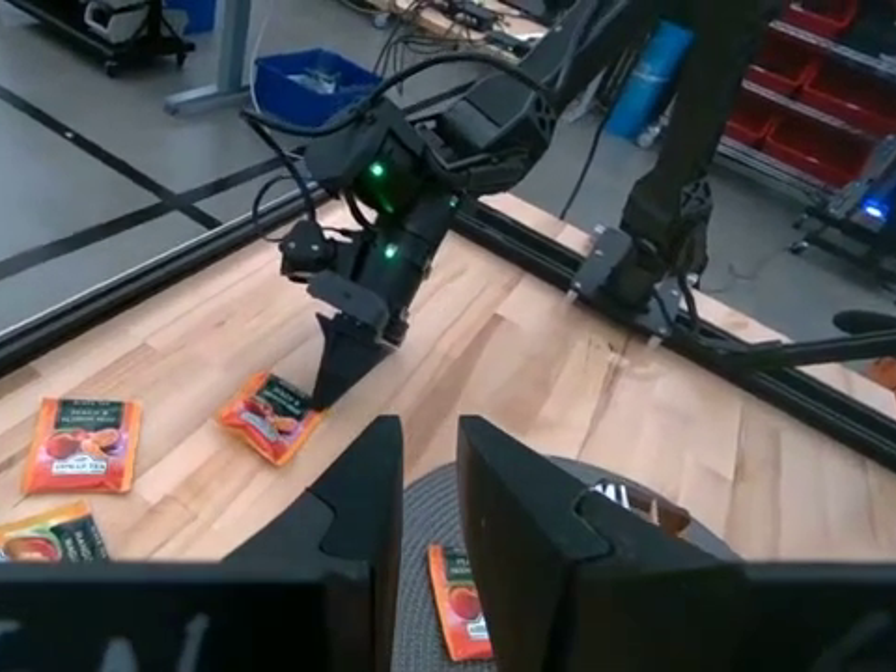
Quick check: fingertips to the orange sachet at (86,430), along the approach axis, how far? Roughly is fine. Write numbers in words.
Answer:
twenty-seven centimetres
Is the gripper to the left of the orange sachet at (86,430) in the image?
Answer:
no
